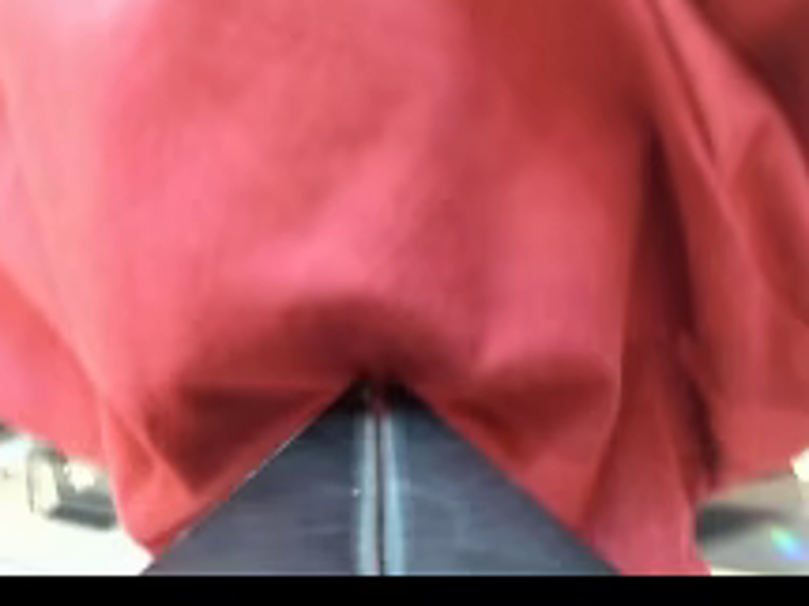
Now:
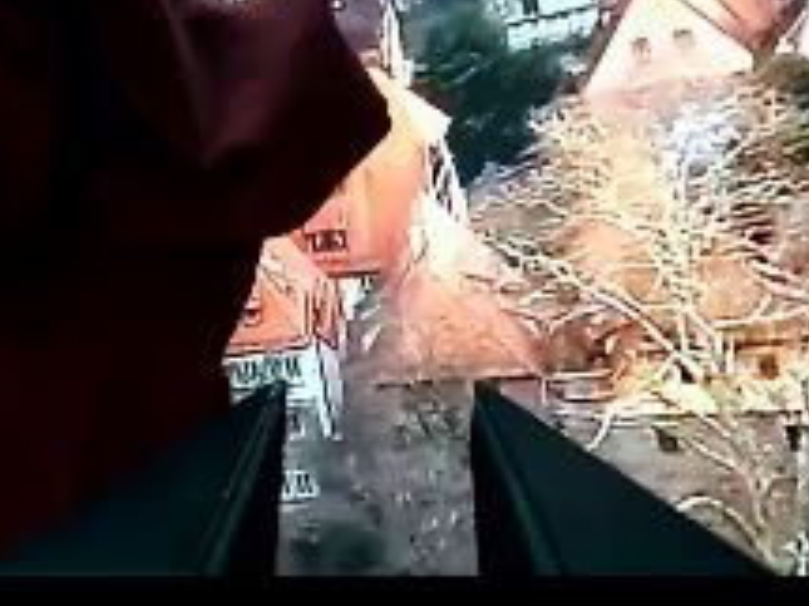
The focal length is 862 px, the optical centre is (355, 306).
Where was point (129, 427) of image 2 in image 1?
out of view
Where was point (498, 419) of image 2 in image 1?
on the gripper
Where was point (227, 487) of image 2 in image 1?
on the gripper
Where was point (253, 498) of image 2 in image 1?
on the gripper
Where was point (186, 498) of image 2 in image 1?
on the gripper
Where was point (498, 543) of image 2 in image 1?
on the gripper
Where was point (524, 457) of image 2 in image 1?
on the gripper
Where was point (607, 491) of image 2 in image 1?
on the gripper
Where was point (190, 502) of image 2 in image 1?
on the gripper
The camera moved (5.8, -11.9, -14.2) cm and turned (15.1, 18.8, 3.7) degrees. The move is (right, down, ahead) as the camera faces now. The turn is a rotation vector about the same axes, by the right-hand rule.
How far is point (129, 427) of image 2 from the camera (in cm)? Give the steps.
Match in image 1: out of view, so can't triangulate
Estimated depth ≈ 35.0 cm
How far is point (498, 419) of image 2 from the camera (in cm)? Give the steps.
Match in image 1: it moves with the camera, so can't triangulate
Estimated depth ≈ 14.7 cm
